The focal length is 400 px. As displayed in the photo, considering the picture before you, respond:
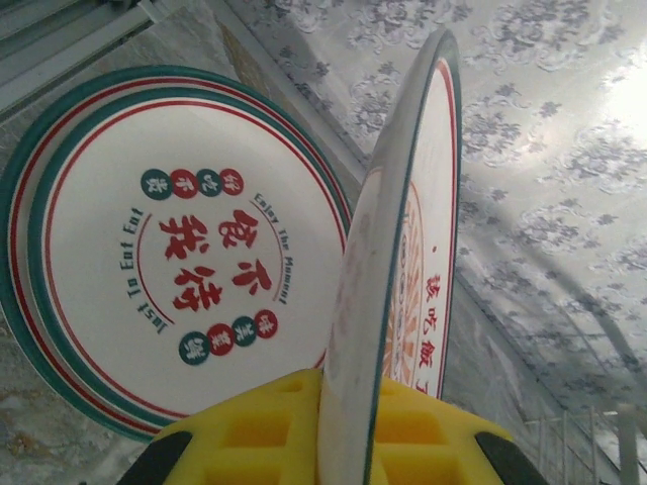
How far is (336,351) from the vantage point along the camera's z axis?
64mm

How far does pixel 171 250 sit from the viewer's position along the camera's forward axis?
20.1cm

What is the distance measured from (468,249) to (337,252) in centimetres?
20.0

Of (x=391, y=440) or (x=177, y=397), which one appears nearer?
(x=391, y=440)

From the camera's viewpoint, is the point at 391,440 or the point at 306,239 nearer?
the point at 391,440

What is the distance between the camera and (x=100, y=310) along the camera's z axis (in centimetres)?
16.8

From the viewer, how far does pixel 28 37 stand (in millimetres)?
229

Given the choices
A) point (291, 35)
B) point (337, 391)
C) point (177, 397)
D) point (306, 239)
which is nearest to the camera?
point (337, 391)

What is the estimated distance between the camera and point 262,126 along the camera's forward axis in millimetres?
248

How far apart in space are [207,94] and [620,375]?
0.550m

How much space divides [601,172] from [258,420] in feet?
1.078

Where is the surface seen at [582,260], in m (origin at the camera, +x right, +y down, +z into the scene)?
(0.238, 0.016, 0.368)

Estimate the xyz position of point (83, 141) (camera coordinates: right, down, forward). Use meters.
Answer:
(-0.107, -0.044, 0.171)

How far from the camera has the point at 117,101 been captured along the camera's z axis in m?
0.185

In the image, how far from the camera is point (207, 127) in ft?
0.740

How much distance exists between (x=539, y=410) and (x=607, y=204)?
0.299m

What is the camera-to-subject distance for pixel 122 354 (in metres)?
0.170
